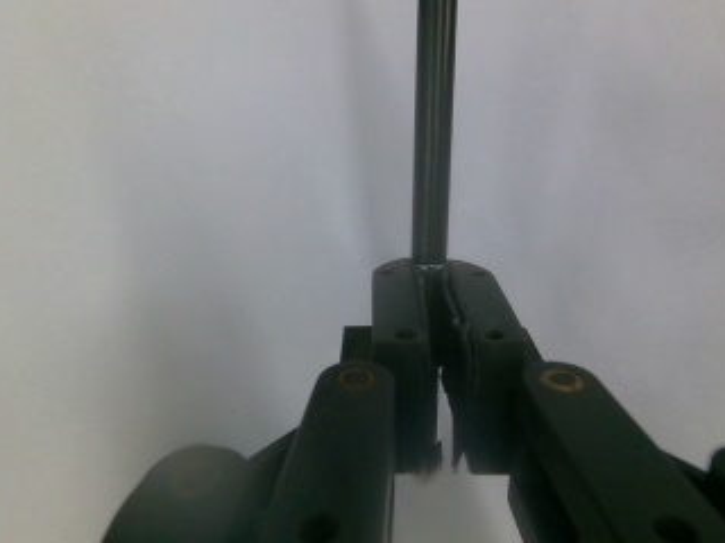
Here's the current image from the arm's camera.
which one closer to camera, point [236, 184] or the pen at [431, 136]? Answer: The pen at [431, 136]
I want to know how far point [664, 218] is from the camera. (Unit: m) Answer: About 0.146 m
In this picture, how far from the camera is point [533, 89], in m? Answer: About 0.154 m
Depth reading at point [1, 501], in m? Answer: About 0.151 m
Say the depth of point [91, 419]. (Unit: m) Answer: About 0.152 m
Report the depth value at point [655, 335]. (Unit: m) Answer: About 0.141 m
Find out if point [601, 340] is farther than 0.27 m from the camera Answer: No
